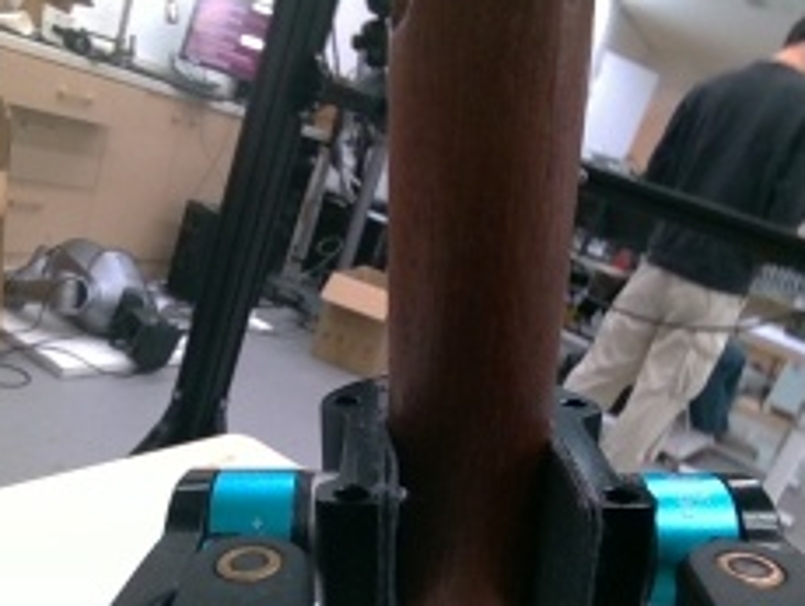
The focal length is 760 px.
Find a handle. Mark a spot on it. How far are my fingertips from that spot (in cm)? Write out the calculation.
Where the fingertips would meet: at (446, 460), depth ≈ 11.4 cm
Handle: at (481, 306), depth ≈ 8.3 cm
Ahead = object depth − fingertip depth = 8.3 − 11.4 = -3.1 cm
Right of the fingertips ≈ 0.1 cm
Down from the fingertips ≈ -1.9 cm
Total distance = √(ahead² + right² + down²) = √((-3.1)² + 0.1² + (-1.9)²) = 3.6 cm
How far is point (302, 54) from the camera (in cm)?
131.1
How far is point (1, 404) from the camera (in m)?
1.953
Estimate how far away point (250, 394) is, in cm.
258.4
